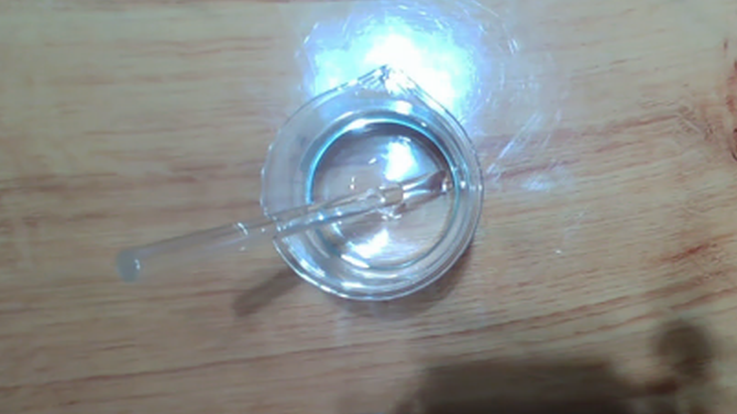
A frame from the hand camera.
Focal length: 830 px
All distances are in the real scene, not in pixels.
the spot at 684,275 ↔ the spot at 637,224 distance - 0.036 meters
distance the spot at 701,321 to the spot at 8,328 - 0.359 meters
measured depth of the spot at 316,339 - 0.433 meters
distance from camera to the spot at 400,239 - 0.422 meters
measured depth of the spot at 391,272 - 0.417 meters
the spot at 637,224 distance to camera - 0.421 meters
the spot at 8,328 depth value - 0.442 meters
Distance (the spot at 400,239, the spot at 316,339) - 0.069 meters
